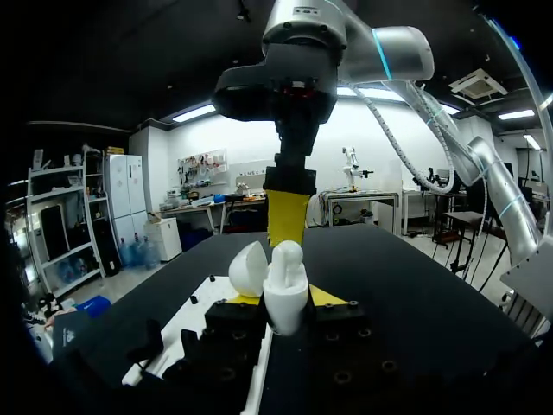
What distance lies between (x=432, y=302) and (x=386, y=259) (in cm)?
18.0

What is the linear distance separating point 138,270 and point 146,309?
2.69 meters

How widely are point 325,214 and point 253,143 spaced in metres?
1.76

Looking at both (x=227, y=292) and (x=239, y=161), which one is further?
(x=239, y=161)

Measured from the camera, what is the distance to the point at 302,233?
105 mm

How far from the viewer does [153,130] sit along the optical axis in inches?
103.87

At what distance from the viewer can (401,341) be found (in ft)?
0.49

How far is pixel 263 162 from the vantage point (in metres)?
3.03

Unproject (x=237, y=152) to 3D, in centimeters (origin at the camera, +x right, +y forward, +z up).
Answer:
(-93.8, 304.8, 117.5)

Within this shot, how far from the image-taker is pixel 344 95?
2.70 metres

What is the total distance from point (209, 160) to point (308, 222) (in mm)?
2177

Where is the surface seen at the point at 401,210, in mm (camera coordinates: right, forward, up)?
(1697, 2391, 111)

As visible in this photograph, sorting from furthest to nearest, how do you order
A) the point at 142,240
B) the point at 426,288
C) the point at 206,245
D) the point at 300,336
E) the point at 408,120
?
the point at 408,120
the point at 142,240
the point at 206,245
the point at 426,288
the point at 300,336

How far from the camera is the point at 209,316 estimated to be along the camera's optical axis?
0.07m

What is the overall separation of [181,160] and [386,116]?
4142mm

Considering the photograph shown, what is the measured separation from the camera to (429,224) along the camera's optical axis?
9.364 feet

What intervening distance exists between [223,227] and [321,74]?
290.4 cm

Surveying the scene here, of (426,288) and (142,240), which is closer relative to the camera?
(426,288)

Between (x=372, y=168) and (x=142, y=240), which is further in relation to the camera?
(x=372, y=168)

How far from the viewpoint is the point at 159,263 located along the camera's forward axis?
2.19 meters

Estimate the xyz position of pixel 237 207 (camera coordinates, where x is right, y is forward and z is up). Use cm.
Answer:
(-81.0, 276.0, 16.7)

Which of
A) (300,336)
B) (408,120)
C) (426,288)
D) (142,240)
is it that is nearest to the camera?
(300,336)

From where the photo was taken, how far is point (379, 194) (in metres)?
2.18
